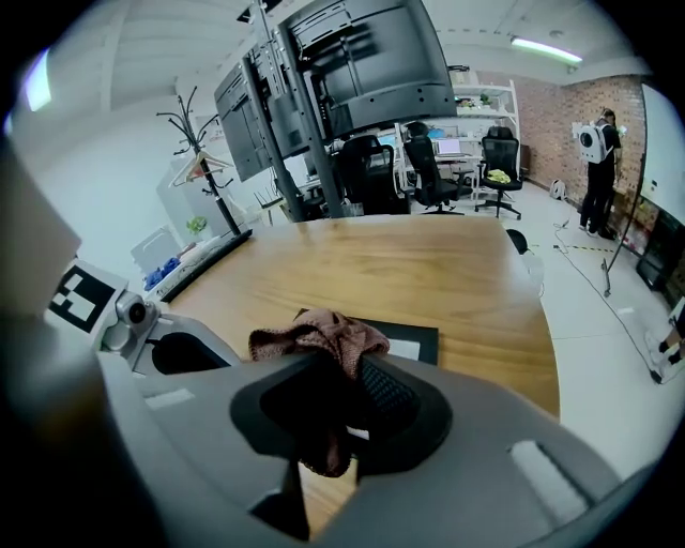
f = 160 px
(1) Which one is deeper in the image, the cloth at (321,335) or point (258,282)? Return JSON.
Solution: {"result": "point (258,282)"}
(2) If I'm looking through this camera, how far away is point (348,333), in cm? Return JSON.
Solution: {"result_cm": 10.1}
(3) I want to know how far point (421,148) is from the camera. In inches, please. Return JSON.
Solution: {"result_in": 47.6}
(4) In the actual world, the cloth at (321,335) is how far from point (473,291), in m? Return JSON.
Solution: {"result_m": 0.175}
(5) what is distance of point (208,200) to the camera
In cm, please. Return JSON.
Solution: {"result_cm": 128.6}
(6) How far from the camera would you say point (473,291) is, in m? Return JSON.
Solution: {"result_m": 0.158}
